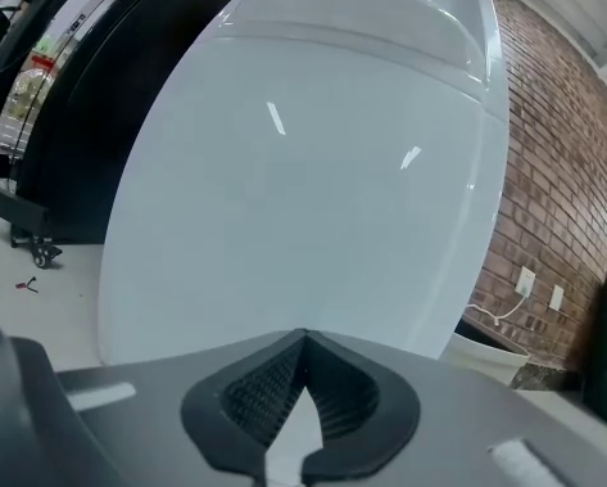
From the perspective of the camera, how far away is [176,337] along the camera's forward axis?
136mm

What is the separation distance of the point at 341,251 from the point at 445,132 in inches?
4.60

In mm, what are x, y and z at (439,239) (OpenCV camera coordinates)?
(92, -2, 115)

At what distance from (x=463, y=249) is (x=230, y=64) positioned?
238 millimetres

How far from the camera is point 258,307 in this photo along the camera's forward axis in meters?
0.13

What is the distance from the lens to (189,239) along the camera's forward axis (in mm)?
132

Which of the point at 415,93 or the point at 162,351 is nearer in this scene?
the point at 415,93

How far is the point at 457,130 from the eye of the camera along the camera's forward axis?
0.356 feet

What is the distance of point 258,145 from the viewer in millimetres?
124

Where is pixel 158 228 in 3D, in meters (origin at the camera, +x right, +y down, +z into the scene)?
(-0.116, -0.012, 0.134)

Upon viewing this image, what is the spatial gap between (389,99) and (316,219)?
0.10 metres

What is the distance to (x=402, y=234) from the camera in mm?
118

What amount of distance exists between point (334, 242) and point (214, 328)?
10.8 centimetres

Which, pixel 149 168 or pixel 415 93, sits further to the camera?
pixel 149 168

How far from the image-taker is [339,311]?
124 mm

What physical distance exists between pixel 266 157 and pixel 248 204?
0.114 feet

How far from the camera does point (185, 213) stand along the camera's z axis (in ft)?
0.43

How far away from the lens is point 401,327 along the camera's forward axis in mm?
120

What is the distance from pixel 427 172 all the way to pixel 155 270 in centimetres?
21.7

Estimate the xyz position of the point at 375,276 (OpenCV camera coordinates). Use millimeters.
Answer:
(47, 22, 121)

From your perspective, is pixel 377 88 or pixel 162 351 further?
pixel 162 351
